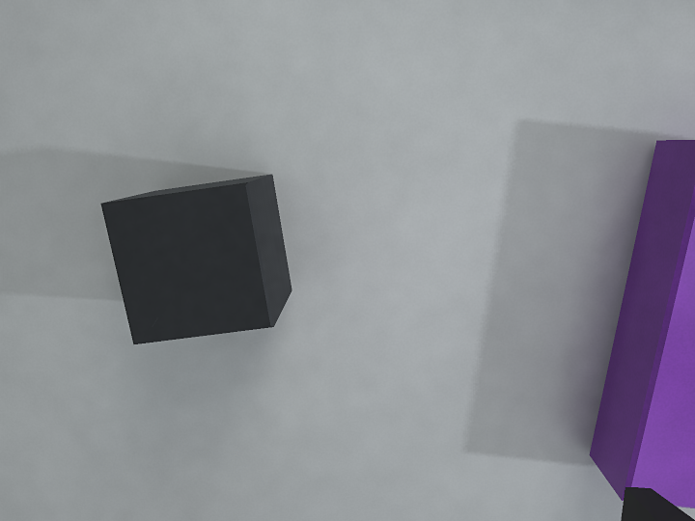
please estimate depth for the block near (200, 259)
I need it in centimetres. ~16.1 centimetres
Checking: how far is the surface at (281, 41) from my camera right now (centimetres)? ~18.9 centimetres
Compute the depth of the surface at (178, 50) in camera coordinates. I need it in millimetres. ~191 millimetres
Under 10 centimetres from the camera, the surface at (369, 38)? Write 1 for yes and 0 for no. 0
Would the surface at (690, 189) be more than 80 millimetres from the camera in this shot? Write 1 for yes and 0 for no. 1
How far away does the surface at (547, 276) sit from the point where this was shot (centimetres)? ~20.3 centimetres
